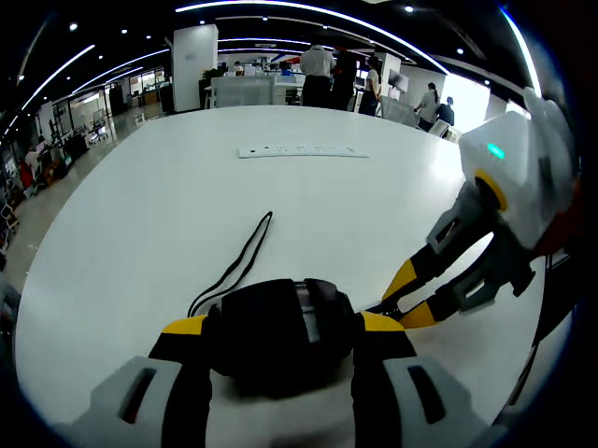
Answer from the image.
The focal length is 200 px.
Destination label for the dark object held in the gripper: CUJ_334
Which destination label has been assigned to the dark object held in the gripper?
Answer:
The assigned destination label is CUJ_334.
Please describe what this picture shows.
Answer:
A gripper with yellow-tipped fingers holds a dark object above a white table, with another gripper reaching in from the right and several people in the office-like room behind.
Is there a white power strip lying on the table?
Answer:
Yes, there is.
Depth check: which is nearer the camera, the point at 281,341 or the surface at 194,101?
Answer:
The point at 281,341 is closer to the camera.
